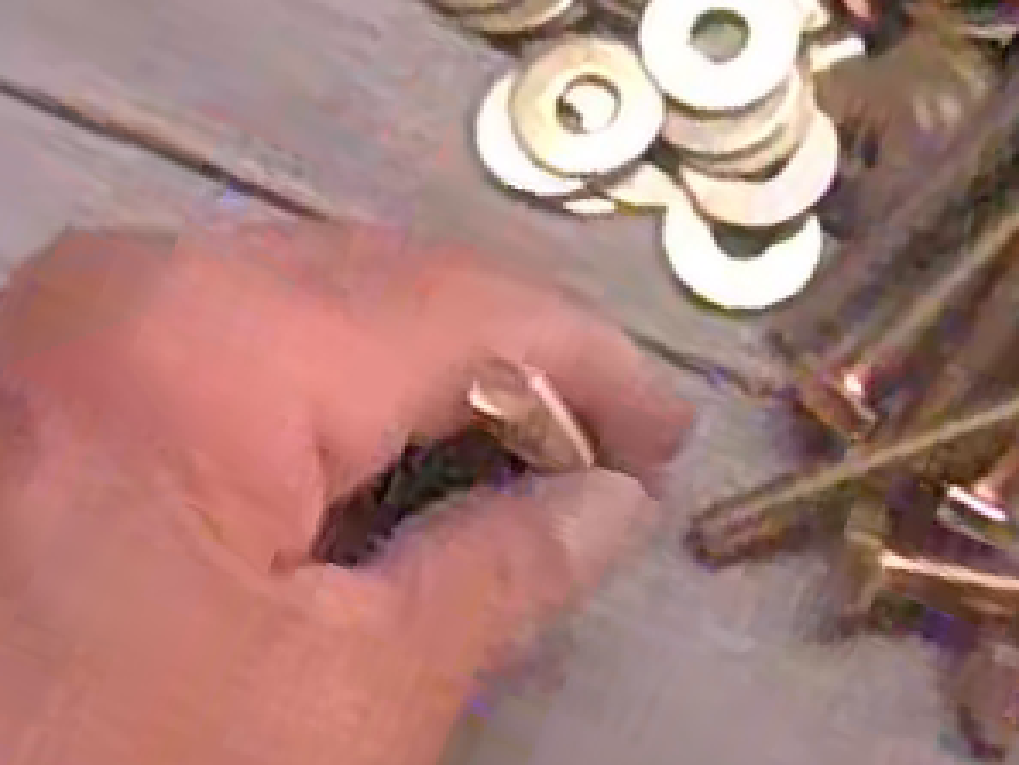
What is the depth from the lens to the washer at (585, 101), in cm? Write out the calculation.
Edge pixels: (507, 111), (664, 111)
True size across the view ~ 2.2 cm
Apparent size = 664 - 507 = 157 px
Focal length ~ 2000 px
Distance = focal length * true size / apparent size = 2000 * 2.2 / 157 = 28.0 cm
